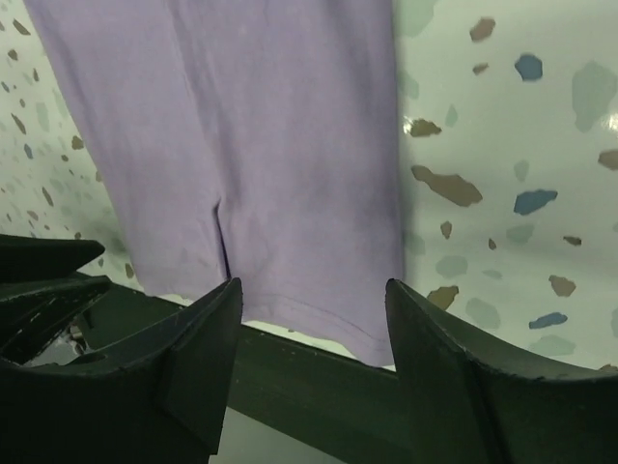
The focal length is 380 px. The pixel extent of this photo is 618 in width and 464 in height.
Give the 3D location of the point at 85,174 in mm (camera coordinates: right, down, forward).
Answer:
(-191, -52, 310)

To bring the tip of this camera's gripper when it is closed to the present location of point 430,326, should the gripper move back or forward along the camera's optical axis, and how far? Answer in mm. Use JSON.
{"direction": "back", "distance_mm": 58}

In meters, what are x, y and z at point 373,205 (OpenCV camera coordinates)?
(0.027, -0.016, 0.185)

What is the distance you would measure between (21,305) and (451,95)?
29.3 cm

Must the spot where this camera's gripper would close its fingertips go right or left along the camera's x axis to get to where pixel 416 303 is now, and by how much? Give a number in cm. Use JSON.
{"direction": "right", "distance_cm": 3.0}

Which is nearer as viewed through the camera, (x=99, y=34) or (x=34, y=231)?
(x=99, y=34)

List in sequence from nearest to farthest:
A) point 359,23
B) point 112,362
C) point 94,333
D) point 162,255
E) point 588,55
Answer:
point 112,362 < point 588,55 < point 359,23 < point 162,255 < point 94,333

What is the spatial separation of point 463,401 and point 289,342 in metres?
0.217

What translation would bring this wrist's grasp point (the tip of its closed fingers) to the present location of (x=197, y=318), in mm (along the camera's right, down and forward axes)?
(-29, 3, -52)

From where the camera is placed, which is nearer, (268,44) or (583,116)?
(583,116)

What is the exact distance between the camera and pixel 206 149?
225mm

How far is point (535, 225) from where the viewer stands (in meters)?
0.151

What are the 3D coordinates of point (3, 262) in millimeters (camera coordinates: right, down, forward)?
(-232, 18, 278)

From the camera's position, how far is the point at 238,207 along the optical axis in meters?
0.235

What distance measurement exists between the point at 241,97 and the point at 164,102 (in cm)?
6.1

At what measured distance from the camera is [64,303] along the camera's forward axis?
0.901 ft

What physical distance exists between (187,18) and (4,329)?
236 millimetres

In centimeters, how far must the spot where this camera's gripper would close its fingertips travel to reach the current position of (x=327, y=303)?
8.8

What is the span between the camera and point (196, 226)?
0.874ft

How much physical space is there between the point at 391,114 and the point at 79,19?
0.204 m

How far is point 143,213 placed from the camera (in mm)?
292

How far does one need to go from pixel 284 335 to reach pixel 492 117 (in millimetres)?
198

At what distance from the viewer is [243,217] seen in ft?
0.775

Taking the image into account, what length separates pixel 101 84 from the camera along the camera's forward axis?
245mm

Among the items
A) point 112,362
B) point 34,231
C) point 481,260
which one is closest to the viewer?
point 112,362

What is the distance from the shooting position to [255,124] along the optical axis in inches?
7.78

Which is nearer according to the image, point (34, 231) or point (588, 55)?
point (588, 55)
